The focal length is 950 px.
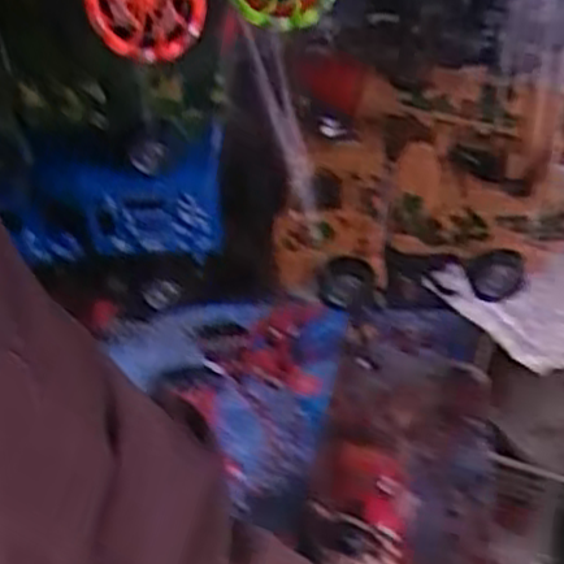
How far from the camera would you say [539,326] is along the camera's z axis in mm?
546

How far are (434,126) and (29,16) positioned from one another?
17.8 cm

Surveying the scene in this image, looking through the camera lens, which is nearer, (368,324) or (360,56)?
(360,56)

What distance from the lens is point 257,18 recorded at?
1.095 ft

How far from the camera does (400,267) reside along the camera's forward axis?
0.46 m

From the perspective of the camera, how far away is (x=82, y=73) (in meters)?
0.40

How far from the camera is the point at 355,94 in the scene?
0.43 meters

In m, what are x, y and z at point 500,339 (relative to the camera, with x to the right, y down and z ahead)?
(0.128, 0.034, 0.550)

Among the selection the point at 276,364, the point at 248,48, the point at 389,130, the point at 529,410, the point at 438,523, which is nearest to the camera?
the point at 248,48

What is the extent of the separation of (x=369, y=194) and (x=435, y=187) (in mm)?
33

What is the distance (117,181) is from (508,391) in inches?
13.90

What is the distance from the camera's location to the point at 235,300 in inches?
19.58

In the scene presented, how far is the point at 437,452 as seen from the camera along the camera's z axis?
1.824 feet

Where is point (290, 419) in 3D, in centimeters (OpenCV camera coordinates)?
(0.5, 8.4, 57.4)

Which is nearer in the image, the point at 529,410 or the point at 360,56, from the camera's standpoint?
the point at 360,56

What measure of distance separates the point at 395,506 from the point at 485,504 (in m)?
0.06

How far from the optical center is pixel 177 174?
0.43 metres

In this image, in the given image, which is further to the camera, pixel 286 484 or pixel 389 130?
pixel 286 484

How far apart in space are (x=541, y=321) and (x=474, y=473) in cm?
9.7

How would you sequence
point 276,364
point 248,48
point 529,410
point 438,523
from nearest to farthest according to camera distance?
point 248,48
point 276,364
point 438,523
point 529,410

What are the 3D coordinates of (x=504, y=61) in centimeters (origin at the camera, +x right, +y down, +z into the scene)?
(9.3, -9.1, 39.7)

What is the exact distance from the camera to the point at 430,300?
539 millimetres

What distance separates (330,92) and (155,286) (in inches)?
5.17
